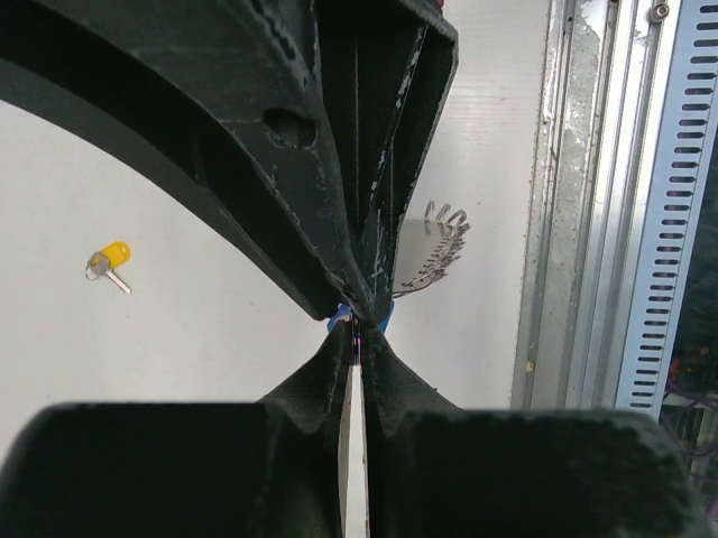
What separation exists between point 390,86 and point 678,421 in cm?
44.0

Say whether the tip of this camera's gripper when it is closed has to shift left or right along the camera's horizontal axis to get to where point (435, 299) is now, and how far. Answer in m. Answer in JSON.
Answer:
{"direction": "right", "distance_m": 0.069}

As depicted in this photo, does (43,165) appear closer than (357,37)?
No

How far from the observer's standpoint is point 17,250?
47.4cm

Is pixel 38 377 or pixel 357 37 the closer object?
pixel 357 37

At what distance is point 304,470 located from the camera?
45 millimetres

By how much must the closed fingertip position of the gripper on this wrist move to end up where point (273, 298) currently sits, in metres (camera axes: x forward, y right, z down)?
(0.280, -0.084, 0.007)

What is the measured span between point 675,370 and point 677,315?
51 mm

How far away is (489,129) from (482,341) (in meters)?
0.184

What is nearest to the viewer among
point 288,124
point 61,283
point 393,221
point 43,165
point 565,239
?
point 288,124

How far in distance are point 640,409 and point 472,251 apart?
0.686 ft

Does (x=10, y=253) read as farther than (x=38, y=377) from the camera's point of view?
No

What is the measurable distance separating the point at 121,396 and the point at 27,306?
0.480 ft

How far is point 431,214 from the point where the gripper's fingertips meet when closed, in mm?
249

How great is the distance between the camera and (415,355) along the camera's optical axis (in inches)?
16.36

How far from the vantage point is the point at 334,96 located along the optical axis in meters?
0.089

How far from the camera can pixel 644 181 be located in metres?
0.342

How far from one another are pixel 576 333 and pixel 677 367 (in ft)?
0.292

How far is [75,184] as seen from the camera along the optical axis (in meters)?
0.438

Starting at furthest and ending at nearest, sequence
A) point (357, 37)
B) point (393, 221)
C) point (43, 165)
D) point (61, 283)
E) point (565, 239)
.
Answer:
point (61, 283)
point (43, 165)
point (565, 239)
point (393, 221)
point (357, 37)

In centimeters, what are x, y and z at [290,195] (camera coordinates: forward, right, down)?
(8.3, -1.3, -1.5)

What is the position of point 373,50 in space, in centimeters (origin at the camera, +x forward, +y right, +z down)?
(9.3, 0.3, -4.7)

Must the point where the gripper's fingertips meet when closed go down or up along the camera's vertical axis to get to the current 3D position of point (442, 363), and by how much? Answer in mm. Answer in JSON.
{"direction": "down", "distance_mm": 67}

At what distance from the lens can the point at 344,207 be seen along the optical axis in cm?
9.0

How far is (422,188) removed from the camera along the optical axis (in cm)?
37.5

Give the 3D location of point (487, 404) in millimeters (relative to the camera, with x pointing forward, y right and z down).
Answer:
(415, 121, 124)

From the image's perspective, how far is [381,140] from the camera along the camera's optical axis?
0.098 metres
